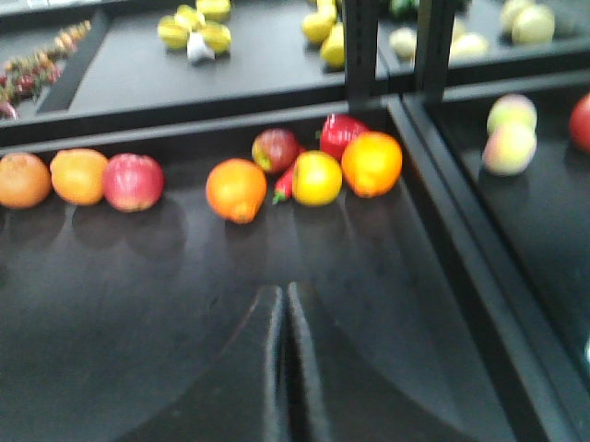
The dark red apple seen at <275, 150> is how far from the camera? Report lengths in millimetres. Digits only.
750

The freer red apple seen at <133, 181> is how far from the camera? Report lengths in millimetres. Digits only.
710

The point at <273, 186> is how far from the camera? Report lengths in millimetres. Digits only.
770

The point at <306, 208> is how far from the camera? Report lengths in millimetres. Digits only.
723

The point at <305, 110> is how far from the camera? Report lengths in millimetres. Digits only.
811

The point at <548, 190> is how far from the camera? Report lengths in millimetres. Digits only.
697

